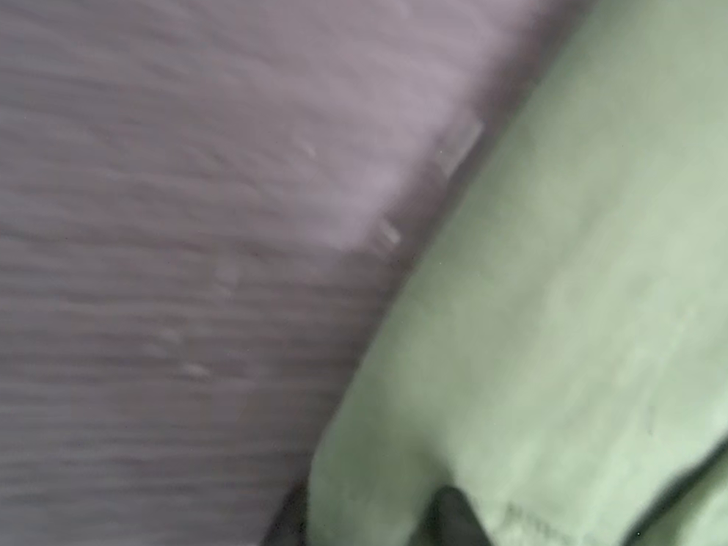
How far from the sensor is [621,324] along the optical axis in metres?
0.086

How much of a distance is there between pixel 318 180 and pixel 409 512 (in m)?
0.058

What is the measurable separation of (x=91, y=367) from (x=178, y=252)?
0.022m

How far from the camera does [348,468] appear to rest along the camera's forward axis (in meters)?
0.085

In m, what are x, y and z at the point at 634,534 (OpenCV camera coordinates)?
(0.063, 0.056, 0.118)

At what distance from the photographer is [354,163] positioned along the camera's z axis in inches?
2.69

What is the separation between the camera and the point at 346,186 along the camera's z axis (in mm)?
70

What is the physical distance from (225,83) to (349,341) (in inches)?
1.65

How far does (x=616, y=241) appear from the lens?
3.06 inches

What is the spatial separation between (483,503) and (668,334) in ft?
0.150

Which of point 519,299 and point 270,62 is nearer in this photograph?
point 270,62

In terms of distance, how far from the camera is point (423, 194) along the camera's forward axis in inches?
2.84

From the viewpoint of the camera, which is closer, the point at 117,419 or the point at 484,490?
the point at 117,419

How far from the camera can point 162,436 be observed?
0.265ft

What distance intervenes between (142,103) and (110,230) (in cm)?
1.6

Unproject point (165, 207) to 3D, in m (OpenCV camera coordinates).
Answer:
(-0.026, -0.008, 0.065)

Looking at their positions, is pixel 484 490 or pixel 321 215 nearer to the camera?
pixel 321 215

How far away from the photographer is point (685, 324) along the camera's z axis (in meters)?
0.088

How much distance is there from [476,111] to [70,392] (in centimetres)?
7.0

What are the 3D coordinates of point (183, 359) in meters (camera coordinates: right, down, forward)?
(-0.028, 0.012, 0.076)

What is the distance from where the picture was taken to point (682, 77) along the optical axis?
0.067m
